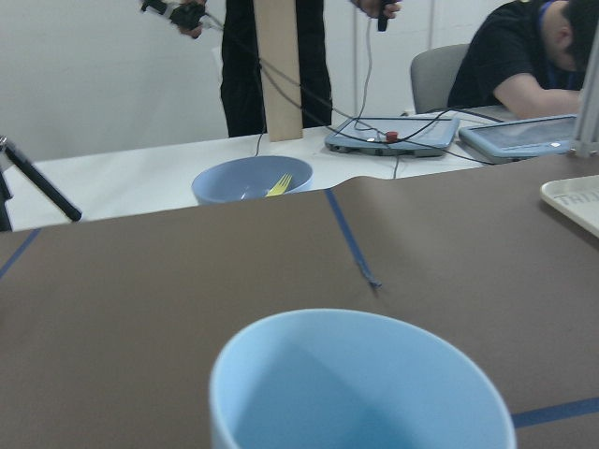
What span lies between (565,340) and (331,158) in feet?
2.429

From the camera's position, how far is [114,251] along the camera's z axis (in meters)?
0.517

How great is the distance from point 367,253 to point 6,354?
0.347 metres

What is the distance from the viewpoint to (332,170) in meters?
0.951

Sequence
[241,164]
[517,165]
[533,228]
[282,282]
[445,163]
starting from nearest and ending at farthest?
[282,282], [533,228], [517,165], [241,164], [445,163]

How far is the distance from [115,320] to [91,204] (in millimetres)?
595

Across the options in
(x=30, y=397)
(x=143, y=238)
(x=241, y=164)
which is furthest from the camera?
(x=241, y=164)

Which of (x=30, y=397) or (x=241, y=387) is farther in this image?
(x=30, y=397)

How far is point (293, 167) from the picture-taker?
0.763 m

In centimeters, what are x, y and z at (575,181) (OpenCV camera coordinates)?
(34.3, -5.7, 54.1)

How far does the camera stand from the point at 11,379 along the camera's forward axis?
0.348 metres

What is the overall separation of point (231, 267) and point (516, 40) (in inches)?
44.06

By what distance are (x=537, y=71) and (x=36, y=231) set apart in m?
1.274

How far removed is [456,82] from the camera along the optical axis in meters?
1.437

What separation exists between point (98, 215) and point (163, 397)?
634 mm

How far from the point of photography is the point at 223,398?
148mm

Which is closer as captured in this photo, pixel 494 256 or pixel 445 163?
pixel 494 256

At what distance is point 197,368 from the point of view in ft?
1.115

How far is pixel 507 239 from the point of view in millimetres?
459

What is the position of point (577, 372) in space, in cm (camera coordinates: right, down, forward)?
(19.4, 10.2, 30.3)

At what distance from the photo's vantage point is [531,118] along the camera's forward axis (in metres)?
1.121

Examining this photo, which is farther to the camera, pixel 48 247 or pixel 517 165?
pixel 517 165

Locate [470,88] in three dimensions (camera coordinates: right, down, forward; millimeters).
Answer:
(527, -429, 1346)
